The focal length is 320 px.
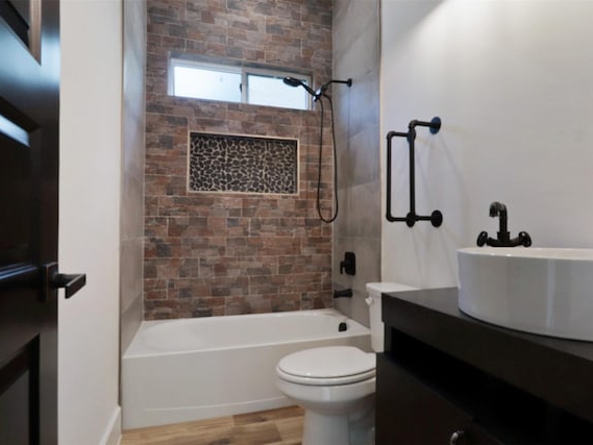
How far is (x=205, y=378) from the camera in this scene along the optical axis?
1907 mm

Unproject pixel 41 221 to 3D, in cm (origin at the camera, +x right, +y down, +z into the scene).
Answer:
(-53, 0, 68)

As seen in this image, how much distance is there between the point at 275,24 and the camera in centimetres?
273

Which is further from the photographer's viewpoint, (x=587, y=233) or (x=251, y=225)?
(x=251, y=225)

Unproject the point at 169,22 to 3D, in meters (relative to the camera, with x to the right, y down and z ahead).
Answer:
(-0.97, -1.53, 2.48)

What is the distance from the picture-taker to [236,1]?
2.63m

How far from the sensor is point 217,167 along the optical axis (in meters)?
2.59

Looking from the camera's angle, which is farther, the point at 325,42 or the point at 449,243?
the point at 325,42

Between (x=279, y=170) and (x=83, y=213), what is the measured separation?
172 cm

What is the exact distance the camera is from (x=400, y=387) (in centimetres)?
98

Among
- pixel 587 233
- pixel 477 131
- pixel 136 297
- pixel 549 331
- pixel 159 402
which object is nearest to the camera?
pixel 549 331

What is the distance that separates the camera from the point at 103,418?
57.3 inches

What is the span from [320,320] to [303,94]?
1.95 meters

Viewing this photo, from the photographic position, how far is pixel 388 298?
1.11 metres

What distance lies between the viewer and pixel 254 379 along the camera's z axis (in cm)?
199

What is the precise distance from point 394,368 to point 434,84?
1364 mm

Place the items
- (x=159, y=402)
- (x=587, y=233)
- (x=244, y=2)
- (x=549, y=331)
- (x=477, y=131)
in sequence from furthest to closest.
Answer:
(x=244, y=2)
(x=159, y=402)
(x=477, y=131)
(x=587, y=233)
(x=549, y=331)

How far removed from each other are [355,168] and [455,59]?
1040 millimetres

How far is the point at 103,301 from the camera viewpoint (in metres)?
1.45

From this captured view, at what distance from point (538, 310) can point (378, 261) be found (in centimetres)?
144

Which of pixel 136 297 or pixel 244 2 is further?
pixel 244 2

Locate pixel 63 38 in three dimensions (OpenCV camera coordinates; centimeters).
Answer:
(-69, -54, 96)

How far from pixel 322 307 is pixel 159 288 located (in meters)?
1.33
